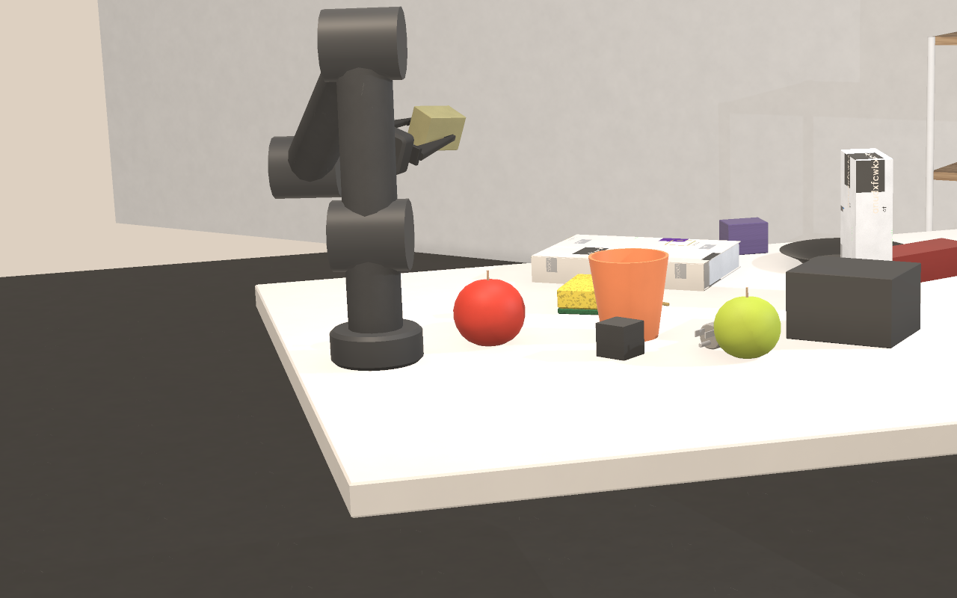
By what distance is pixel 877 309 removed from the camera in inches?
72.13

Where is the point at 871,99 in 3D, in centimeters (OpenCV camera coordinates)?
(117.9, -59.8, 543.8)

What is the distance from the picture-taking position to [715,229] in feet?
19.161

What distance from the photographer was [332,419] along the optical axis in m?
1.656

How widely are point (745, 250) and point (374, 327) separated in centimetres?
69.0

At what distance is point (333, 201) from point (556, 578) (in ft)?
5.354

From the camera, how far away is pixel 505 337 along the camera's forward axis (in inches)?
74.35

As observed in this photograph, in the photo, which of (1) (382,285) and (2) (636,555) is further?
(2) (636,555)

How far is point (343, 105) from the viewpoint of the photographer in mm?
1806

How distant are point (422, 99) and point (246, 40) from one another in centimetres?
85.7

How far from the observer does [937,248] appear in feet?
7.071

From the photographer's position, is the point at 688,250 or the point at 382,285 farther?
the point at 688,250

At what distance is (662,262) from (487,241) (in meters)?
4.510

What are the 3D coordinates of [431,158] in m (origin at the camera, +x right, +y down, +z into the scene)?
(-0.169, -0.503, 6.468)

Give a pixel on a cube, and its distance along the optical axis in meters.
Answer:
(620,338), 1.825 meters

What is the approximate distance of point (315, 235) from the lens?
6.865m

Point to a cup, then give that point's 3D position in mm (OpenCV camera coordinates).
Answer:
(630, 285), at (158, -14, 1879)

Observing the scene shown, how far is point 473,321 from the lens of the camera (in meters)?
1.878

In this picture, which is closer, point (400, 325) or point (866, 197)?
point (400, 325)
